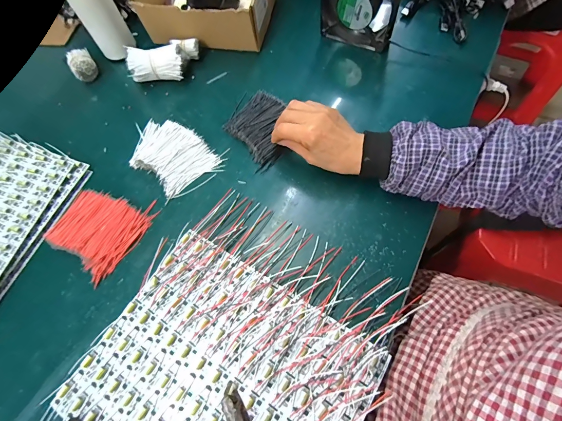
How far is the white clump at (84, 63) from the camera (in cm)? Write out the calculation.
Opposite edges: (72, 49), (92, 81)
Real size ≈ 6.9 cm
Size in pixels = √((92 - 72)² + (81 - 49)²) = 38 px
Focal length ≈ 300 px
Distance from the camera = focal length · real size / size in pixels = 300 · 6.9 / 38 = 54.5 cm
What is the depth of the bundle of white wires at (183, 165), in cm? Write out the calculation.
Opposite edges: (136, 124), (215, 175)
Real size ≈ 14.3 cm
Size in pixels = √((215 - 136)² + (175 - 124)²) = 94 px
Distance from the camera = focal length · real size / size in pixels = 300 · 14.3 / 94 = 45.6 cm
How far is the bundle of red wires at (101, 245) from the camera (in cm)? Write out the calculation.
Opposite edges: (155, 200), (90, 272)
Real size ≈ 13.5 cm
Size in pixels = √((155 - 90)² + (272 - 200)²) = 97 px
Distance from the camera = focal length · real size / size in pixels = 300 · 13.5 / 97 = 41.8 cm
